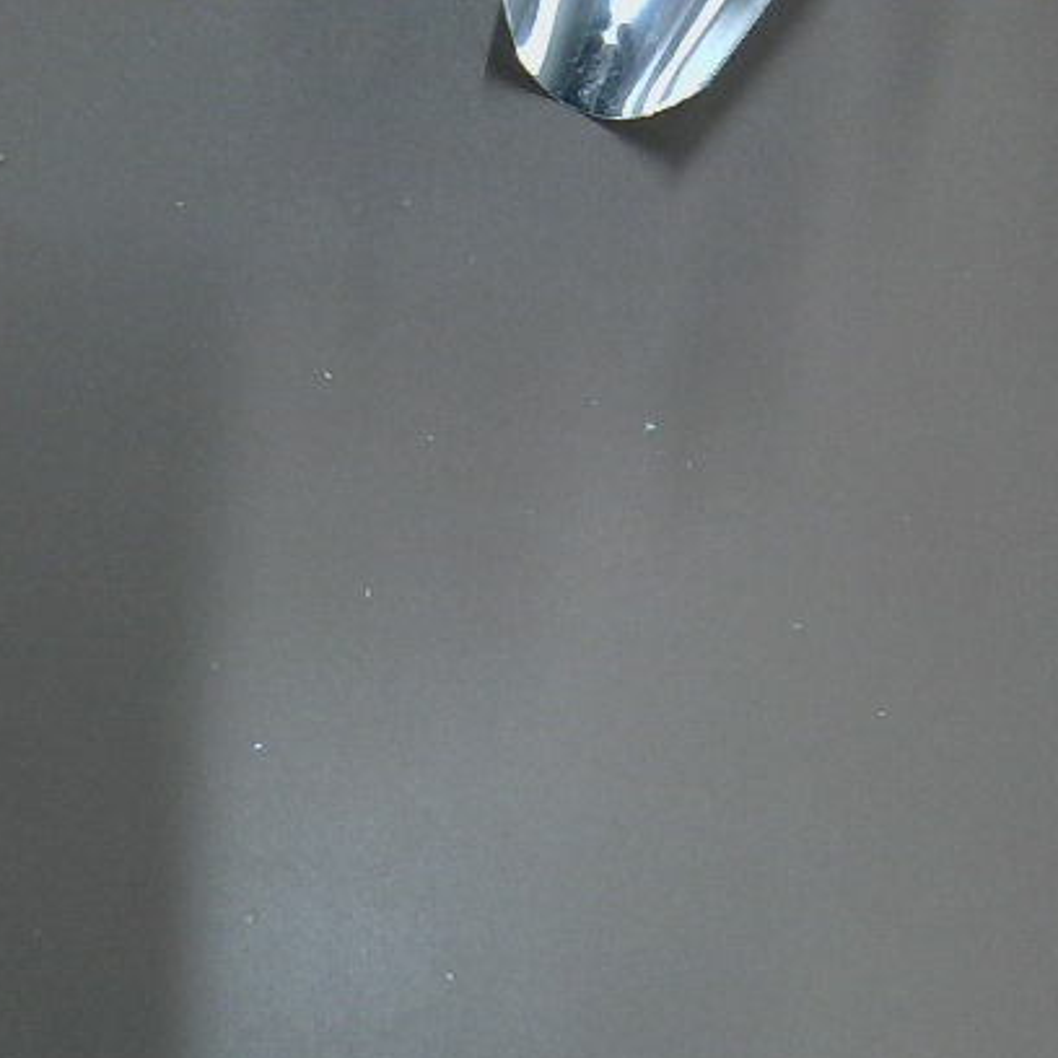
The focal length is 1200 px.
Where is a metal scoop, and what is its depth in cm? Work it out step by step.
Pixel: (636, 47)
Opposite edges: (514, 58), (732, 58)
Size in the image = 732 - 514 = 218 px
True size ~ 6.5 cm
Depth = focal length * true size / size in the image = 1200 * 6.5 / 218 = 35.8 cm
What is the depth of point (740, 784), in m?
0.392
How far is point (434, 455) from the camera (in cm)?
37.8
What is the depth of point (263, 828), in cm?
38.4
